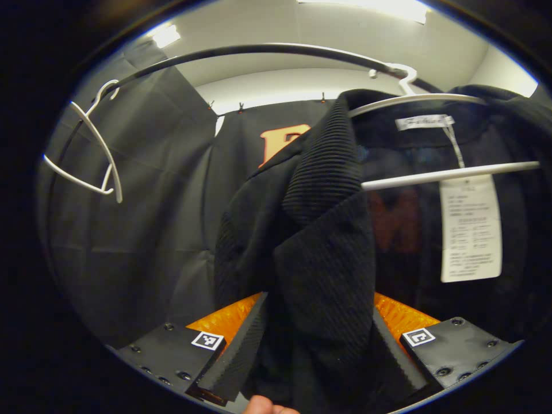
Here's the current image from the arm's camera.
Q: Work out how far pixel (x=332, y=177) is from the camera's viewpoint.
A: 10.5 cm
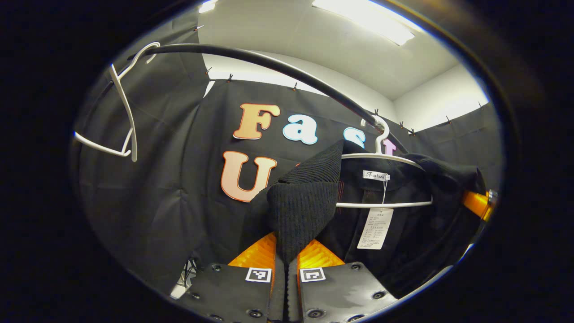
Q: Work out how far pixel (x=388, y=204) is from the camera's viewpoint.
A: 19.0 cm
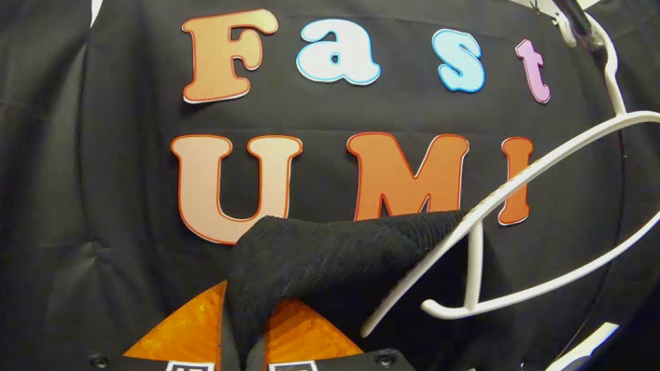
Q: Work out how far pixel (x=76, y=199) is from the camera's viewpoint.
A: 59.7 cm
